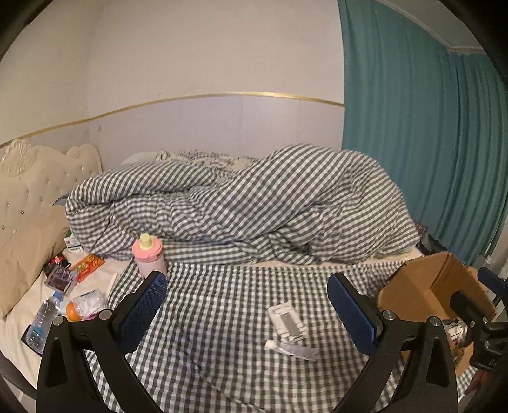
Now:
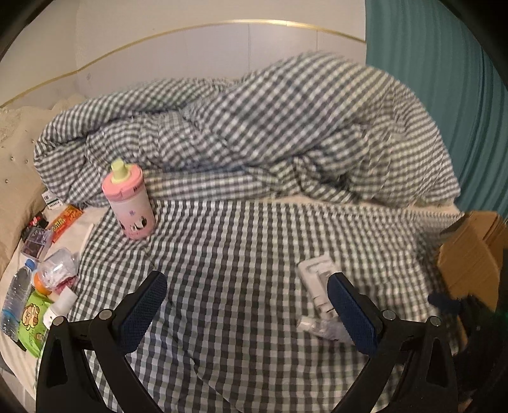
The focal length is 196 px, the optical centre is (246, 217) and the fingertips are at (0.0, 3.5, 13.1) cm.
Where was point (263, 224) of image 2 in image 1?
[245, 282]
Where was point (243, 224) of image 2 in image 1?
[231, 282]
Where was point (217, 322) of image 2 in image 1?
[213, 343]
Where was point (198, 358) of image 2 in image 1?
[200, 364]
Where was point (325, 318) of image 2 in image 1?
[284, 342]
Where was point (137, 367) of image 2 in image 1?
[157, 372]
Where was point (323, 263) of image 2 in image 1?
[285, 308]
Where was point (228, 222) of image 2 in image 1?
[221, 280]
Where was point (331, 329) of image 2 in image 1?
[288, 348]
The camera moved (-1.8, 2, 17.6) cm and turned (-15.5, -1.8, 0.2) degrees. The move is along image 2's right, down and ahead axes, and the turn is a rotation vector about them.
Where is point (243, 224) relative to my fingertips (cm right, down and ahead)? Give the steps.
In image 1: (231, 282)
Lens distortion: small
With the camera's turn undone = (231, 282) rotated by (15.5, 1.8, -0.2) degrees = (238, 227)
Disparity in x = 238 − 243 = -5 px, too small to triangulate
Depth by eye ≈ 38.9 cm
Right of the camera = (x − centre x) × depth / focal length = (243 − 246) × 38.9 / 196 = -0.6 cm
Down from the camera = (y − centre y) × depth / focal length = (224 − 217) × 38.9 / 196 = 1.4 cm
From the fingertips = (right, down, depth) − fingertips = (-0.6, 1.4, 38.9) − (0.0, 3.5, 13.1) = (-0.6, -2.1, 25.8) cm
Between the fingers? no
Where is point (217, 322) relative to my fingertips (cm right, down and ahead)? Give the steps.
In image 1: (213, 343)
Lens distortion: too large to triangulate
Depth by eye ≈ 24.7 cm
Right of the camera ≈ -4.2 cm
Down from the camera ≈ 14.9 cm
From the fingertips = (right, down, depth) − fingertips = (-4.2, 14.9, 24.7) − (0.0, 3.5, 13.1) = (-4.2, 11.4, 11.6) cm
Between the fingers? no
